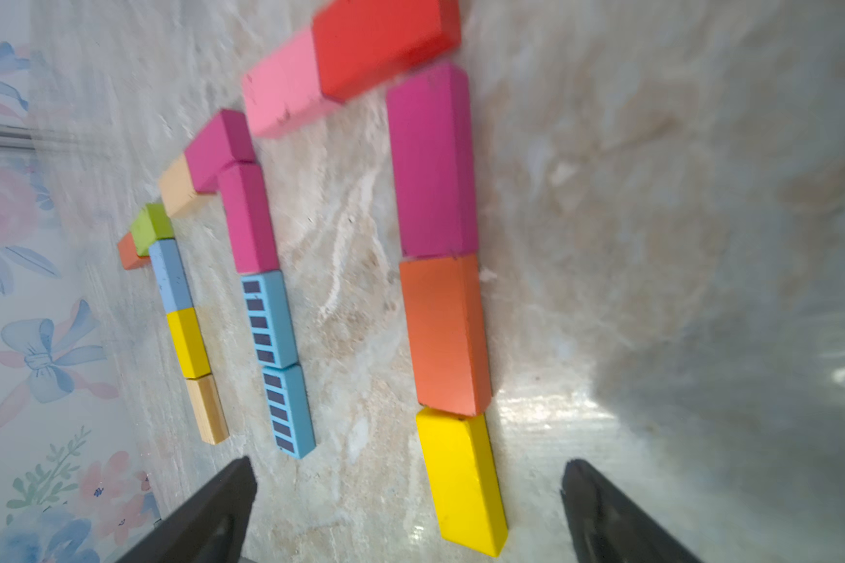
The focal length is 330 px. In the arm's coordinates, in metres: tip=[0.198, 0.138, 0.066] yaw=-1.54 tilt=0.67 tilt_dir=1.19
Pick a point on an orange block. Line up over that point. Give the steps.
Orange block: pixel (439, 282)
Spot straight below the gripper: (484, 406)
Offset right in the picture ≈ -0.019 m
Offset up in the picture ≈ 0.046 m
Picture right, in the arm's axes = (cos(yaw), sin(yaw)) = (cos(-1.54), sin(-1.54)) = (0.031, -1.000)
Picture up, in the arm's axes = (-sin(yaw), cos(yaw)) = (1.000, 0.031)
Move = offset right × picture right + offset up × picture up = -0.019 × (0.031, -1.000) + 0.046 × (1.000, 0.031) = (0.045, 0.020) m
Target = tip + move = (0.198, 0.138) + (0.045, 0.020) = (0.243, 0.158) m
Distance to move = √(0.045² + 0.020²) = 0.049 m
Lined up before the move (within 0.02 m)? 0.049 ≥ 0.02, so no
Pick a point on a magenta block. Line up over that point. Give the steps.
Magenta block: pixel (245, 199)
Spot straight below the gripper: (484, 406)
Offset right in the picture ≈ -0.156 m
Offset up in the picture ≈ 0.079 m
Picture right, in the arm's axes = (cos(yaw), sin(yaw)) = (cos(-1.54), sin(-1.54)) = (0.031, -1.000)
Picture up, in the arm's axes = (-sin(yaw), cos(yaw)) = (1.000, 0.031)
Move = offset right × picture right + offset up × picture up = -0.156 × (0.031, -1.000) + 0.079 × (1.000, 0.031) = (0.074, 0.158) m
Target = tip + move = (0.198, 0.138) + (0.074, 0.158) = (0.272, 0.296) m
Distance to move = √(0.074² + 0.158²) = 0.174 m
Lined up before the move (within 0.02 m)? 0.174 ≥ 0.02, so no
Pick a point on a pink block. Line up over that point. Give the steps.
Pink block: pixel (426, 104)
Spot straight below the gripper: (484, 406)
Offset right in the picture ≈ -0.025 m
Offset up in the picture ≈ 0.107 m
Picture right, in the arm's axes = (cos(yaw), sin(yaw)) = (cos(-1.54), sin(-1.54)) = (0.031, -1.000)
Picture up, in the arm's axes = (-sin(yaw), cos(yaw)) = (1.000, 0.031)
Move = offset right × picture right + offset up × picture up = -0.025 × (0.031, -1.000) + 0.107 × (1.000, 0.031) = (0.106, 0.028) m
Target = tip + move = (0.198, 0.138) + (0.106, 0.028) = (0.304, 0.166) m
Distance to move = √(0.106² + 0.028²) = 0.110 m
Lined up before the move (within 0.02 m)? 0.110 ≥ 0.02, so no
